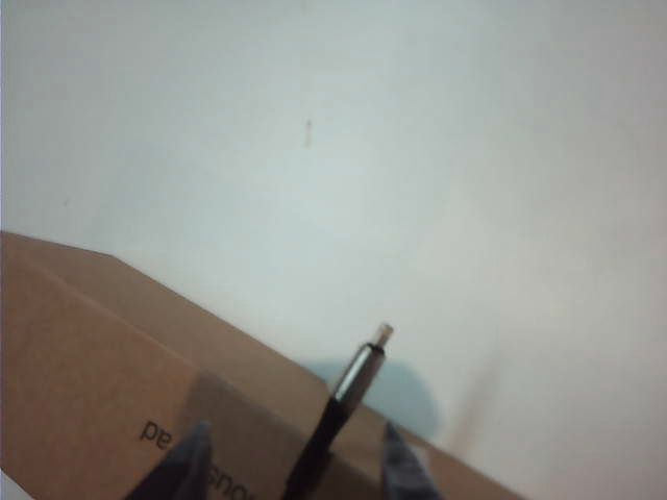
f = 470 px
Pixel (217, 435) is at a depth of 5.5 inches.
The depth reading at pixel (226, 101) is 9.5 inches.
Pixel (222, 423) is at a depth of 5.5 inches.
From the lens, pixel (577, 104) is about 7.7 inches away.
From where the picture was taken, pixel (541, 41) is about 8.1 inches away.
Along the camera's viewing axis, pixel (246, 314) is 8.5 inches out.
